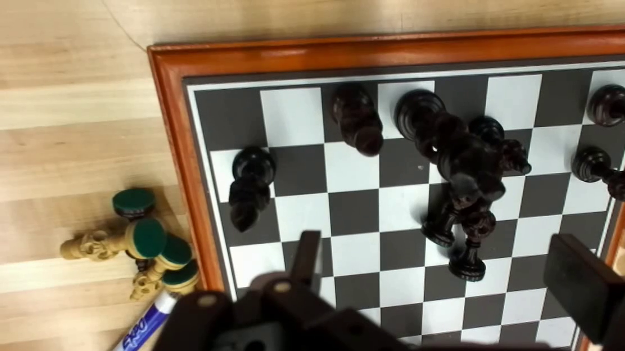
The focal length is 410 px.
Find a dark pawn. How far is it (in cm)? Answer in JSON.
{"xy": [356, 117], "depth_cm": 23.4}
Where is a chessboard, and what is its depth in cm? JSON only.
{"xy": [345, 194], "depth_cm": 31.5}
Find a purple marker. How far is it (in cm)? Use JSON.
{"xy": [155, 315], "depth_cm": 34.0}
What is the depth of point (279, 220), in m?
0.32
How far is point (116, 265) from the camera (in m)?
0.34
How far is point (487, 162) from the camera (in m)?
0.21
